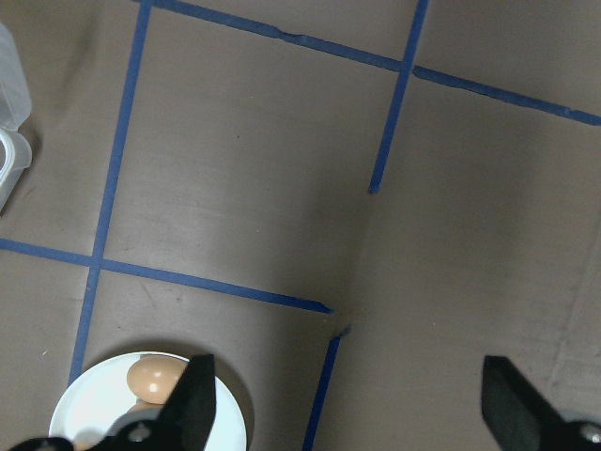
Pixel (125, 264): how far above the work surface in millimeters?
0 mm
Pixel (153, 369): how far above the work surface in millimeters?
37 mm
